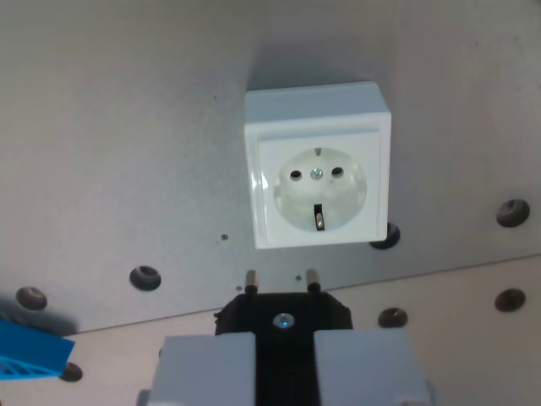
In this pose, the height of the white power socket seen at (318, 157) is 5.3 centimeters.
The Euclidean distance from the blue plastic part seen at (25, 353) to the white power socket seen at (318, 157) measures 20.4 centimeters.
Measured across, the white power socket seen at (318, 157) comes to 5.9 centimeters.
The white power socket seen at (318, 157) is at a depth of 22.6 centimeters.
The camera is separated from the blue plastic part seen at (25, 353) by 29.4 centimeters.
